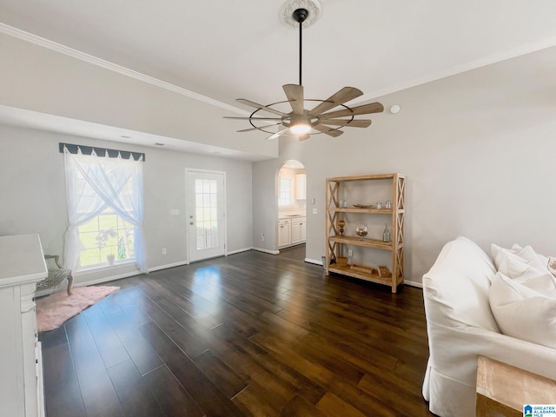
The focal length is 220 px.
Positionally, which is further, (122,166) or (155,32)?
(122,166)

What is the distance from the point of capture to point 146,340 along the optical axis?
2293 mm

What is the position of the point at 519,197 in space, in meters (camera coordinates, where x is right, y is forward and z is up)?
(3.01, 2.78, 0.14)

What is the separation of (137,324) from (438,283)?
3037mm

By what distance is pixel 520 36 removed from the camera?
2500mm

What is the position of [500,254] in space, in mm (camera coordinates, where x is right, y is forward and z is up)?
(2397, 2393, -500)

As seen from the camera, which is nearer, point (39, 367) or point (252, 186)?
point (39, 367)

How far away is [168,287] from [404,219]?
4.03 m

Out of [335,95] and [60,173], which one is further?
[60,173]

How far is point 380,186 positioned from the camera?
388cm

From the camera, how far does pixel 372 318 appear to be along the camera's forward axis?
2.68 metres

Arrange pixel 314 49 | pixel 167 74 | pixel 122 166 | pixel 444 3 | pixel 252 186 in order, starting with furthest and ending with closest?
pixel 252 186 > pixel 122 166 > pixel 167 74 > pixel 314 49 > pixel 444 3

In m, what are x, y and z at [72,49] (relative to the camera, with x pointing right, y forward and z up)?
(-2.39, 2.59, 1.86)

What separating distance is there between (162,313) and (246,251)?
3302mm

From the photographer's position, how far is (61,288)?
3.46 meters

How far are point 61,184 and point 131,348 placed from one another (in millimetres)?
2855

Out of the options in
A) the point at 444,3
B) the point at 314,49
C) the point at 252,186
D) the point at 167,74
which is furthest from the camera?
the point at 252,186

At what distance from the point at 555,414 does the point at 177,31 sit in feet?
12.4

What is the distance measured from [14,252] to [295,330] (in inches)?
92.1

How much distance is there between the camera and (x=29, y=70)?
7.85ft

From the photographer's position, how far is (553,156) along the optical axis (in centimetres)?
258

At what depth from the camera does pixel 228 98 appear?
12.9 ft

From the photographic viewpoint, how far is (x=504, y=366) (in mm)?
1188
